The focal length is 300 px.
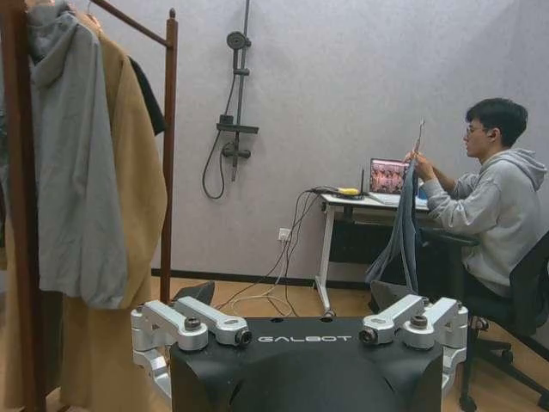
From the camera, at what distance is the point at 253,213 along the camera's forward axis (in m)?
2.080

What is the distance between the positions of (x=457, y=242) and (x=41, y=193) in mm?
1424

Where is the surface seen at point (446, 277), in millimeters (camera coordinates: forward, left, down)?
(1335, -750, 312)

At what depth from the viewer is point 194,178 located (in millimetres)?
2020

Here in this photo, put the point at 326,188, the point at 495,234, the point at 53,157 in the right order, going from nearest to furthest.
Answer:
the point at 53,157 → the point at 495,234 → the point at 326,188

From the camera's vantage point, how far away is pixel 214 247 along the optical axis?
2.094m

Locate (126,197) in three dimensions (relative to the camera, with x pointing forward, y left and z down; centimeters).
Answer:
(70.1, 34.8, -2.0)

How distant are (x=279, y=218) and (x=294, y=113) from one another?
711mm

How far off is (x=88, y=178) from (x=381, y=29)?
202.6 centimetres

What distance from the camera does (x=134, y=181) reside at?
2.346 feet

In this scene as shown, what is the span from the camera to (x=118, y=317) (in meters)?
0.798

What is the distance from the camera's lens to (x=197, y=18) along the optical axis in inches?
74.32

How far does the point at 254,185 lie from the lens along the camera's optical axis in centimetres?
205.5

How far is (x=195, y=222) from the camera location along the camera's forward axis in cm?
206.1

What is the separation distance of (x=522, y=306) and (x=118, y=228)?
1.447 meters

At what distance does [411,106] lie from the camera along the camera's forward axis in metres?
2.056

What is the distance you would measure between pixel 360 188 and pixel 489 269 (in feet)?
3.142

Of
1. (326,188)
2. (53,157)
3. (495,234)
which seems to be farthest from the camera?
(326,188)

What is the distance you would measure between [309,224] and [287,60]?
1091 millimetres

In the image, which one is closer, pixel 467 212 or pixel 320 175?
pixel 467 212

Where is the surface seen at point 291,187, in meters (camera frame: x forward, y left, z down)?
(2.074, -0.115, -0.129)

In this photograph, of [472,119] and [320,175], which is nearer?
[472,119]
